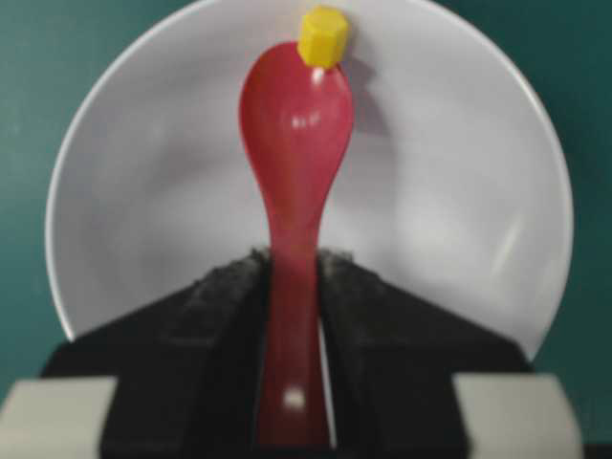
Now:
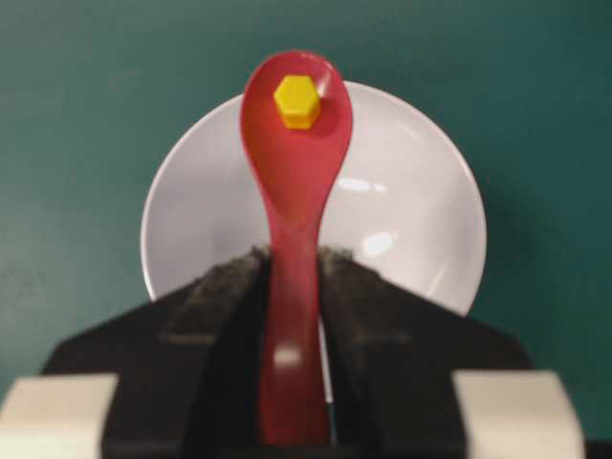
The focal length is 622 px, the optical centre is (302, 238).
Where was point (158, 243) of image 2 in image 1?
[74, 242]
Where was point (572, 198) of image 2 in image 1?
out of view
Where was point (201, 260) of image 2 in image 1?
[144, 244]
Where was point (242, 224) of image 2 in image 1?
[206, 181]
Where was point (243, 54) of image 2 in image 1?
out of view
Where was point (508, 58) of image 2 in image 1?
out of view
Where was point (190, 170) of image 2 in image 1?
[123, 119]
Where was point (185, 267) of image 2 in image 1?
[118, 263]
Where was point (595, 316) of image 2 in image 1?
out of view
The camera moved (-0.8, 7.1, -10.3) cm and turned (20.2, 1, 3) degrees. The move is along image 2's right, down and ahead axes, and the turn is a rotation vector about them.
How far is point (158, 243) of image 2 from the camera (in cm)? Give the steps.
Same point in image 1: (74, 242)
Lens distortion: small
Corrected for the turn = (74, 242) rotated by (-20.2, -1, -3) degrees = (51, 486)
Disparity in y = 486 - 243 = 243 px
Pixels from centre = 486 - 238 = 248 px
Depth = (focal length × move down - pixels from centre × move ahead) / disparity = (622 × 7.1 - 248 × (-10.3)) / 243 = (4416.2 - (-2554.4)) / 243 = 6970.6 / 243 = 28.7 cm
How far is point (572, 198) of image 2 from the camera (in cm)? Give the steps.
Same point in image 1: out of view, so can't triangulate
Depth ≈ 34.5 cm
